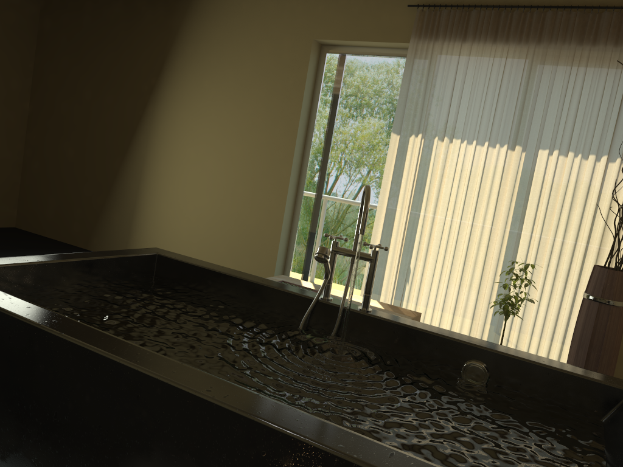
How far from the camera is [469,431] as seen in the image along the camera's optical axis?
1.38 metres

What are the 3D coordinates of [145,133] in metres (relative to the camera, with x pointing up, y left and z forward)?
(0.92, 1.66, 5.39)

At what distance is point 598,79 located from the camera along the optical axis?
3.52 meters

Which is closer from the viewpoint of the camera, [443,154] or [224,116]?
[443,154]

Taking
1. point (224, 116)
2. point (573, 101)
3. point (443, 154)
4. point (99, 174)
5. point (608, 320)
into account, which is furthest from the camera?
point (99, 174)

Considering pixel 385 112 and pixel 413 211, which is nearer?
pixel 413 211

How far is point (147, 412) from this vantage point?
1.13m

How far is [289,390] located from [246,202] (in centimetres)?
350

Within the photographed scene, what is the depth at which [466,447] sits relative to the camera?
1.29 meters

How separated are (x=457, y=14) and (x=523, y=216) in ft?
5.05

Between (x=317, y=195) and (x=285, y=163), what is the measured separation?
0.40 meters

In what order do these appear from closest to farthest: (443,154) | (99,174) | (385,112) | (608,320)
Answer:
(608,320) → (443,154) → (385,112) → (99,174)

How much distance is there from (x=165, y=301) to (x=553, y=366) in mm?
1379

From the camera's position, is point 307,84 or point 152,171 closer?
point 307,84

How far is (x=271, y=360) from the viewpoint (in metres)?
1.63

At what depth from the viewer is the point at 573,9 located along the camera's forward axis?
143 inches

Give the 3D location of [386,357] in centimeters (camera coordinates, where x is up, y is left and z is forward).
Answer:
(-45, -26, 185)

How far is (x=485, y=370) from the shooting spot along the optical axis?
175 centimetres

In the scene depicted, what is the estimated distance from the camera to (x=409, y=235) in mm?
4120

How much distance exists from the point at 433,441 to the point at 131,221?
4.75 m

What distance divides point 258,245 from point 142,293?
8.78ft

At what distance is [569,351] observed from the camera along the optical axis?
9.83 ft

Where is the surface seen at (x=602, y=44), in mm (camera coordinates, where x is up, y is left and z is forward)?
(1173, -1886, 3503)
